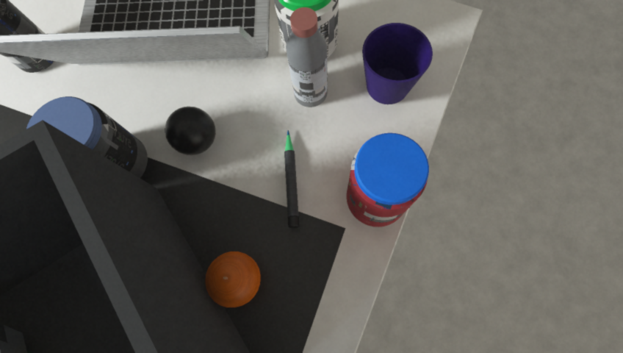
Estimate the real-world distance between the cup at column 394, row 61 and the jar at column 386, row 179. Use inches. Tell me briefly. Best guess: 10 inches.
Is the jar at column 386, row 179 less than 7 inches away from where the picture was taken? No
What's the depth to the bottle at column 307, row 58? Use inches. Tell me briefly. Close to 17 inches.
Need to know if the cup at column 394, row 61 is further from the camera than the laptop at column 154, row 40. Yes
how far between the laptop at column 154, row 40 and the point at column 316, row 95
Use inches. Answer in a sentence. It's about 8 inches.
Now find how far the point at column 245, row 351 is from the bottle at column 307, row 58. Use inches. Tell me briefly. ~14 inches
